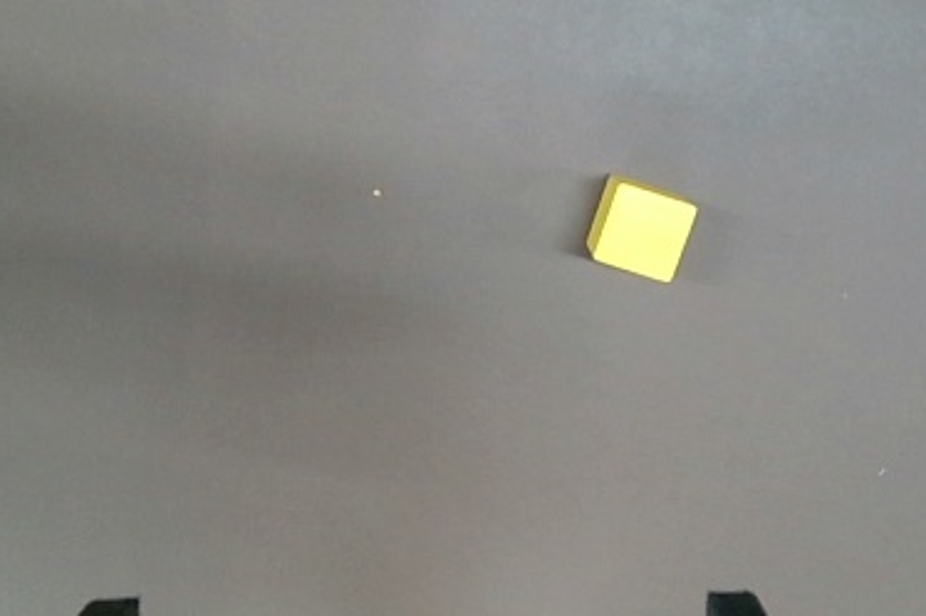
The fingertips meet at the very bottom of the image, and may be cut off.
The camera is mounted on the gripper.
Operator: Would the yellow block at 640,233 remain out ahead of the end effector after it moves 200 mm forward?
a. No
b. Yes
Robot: b
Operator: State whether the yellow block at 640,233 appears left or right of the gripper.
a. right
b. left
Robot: a
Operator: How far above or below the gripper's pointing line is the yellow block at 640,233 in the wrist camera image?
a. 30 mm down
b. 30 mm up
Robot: b
